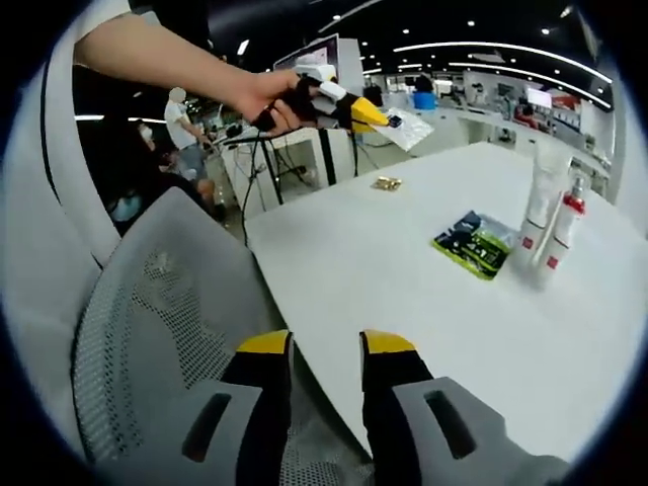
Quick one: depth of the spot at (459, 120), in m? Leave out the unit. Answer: 1.903
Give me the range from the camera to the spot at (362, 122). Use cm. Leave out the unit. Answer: 24.0
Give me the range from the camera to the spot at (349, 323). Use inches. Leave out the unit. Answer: 9.0
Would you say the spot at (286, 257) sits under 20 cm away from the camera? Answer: no
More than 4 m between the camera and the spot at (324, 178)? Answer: no
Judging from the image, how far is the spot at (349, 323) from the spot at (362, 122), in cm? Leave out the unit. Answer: 24.4
